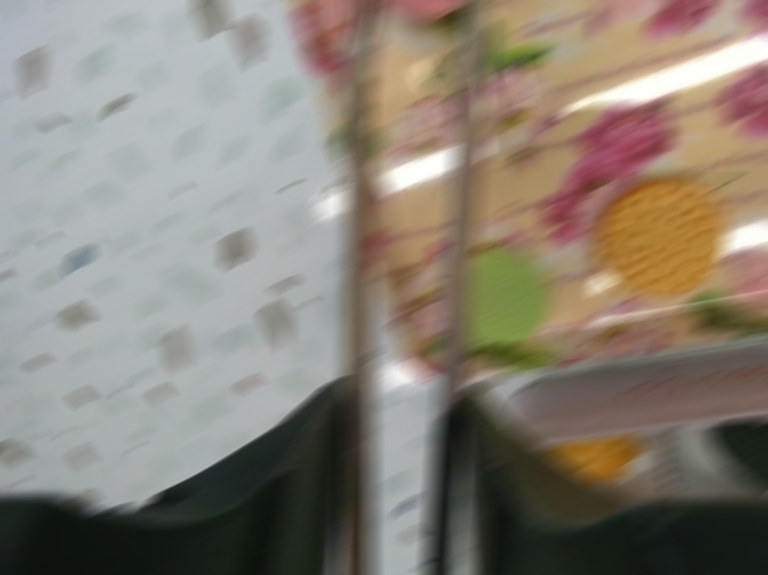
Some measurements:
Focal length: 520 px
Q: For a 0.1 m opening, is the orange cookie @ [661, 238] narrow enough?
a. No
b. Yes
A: b
